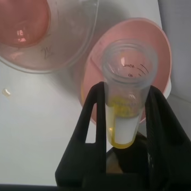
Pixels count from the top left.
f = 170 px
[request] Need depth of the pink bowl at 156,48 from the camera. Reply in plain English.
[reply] The camera is separated from the pink bowl at 156,48 by 0.244 m.
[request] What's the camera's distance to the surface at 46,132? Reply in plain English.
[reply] Seen from the camera, the surface at 46,132 lies at a depth of 0.270 m.
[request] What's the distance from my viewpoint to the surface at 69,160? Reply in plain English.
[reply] The surface at 69,160 has a depth from the camera of 0.075 m.
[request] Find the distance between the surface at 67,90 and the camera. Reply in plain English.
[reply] The distance from the camera to the surface at 67,90 comes out to 0.262 m.
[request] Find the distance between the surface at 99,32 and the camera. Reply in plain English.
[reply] From the viewpoint of this photo, the surface at 99,32 is 0.253 m away.
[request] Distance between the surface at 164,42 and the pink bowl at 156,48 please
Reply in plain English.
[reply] The vector from the surface at 164,42 to the pink bowl at 156,48 has a length of 0.015 m.
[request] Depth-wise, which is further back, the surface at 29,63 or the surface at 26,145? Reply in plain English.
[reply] Of the pair the surface at 29,63 and the surface at 26,145, the one farther out is the surface at 26,145.
